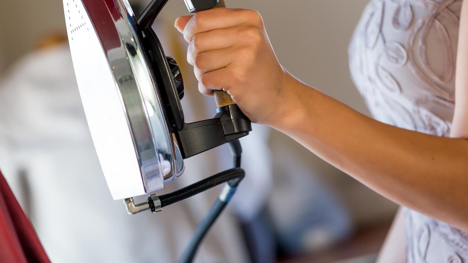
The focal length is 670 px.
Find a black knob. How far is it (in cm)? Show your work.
Position in the image: (176, 76)
Endpoints: (170, 56), (181, 99)
Size in the image = sqrt((181 - 170)^2 + (99 - 56)^2) = 44 px
Real size: about 4.9 cm
Distance from the camera = focal length * real size / size in the image = 670 * 4.9 / 44 = 74.6 cm
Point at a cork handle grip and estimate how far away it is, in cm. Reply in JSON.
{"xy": [222, 95], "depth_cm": 75.7}
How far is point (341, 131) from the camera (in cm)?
79.6
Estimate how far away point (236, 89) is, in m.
0.740
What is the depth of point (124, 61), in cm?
67.4
